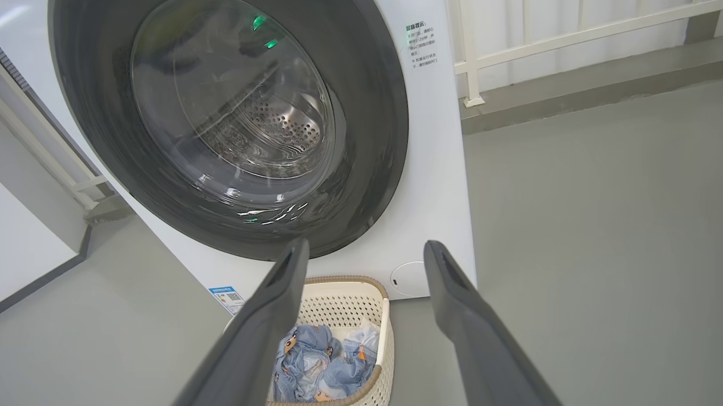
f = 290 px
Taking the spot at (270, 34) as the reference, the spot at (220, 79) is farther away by 6.8 centimeters.
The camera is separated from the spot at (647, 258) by 52.6 centimeters.
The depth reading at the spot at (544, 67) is 111.1 centimeters.
